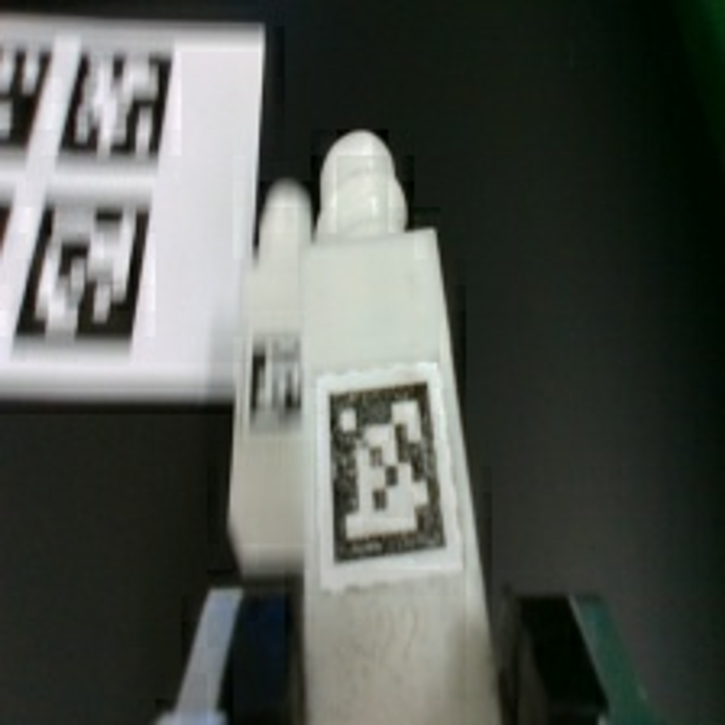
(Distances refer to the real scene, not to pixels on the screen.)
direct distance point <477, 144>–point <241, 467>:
0.158 m.
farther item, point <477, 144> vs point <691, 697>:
Point <477, 144>.
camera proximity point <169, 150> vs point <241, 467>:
Point <241, 467>.
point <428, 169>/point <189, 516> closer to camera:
Point <189, 516>.
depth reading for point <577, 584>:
0.190 m.
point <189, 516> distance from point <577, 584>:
0.144 m.
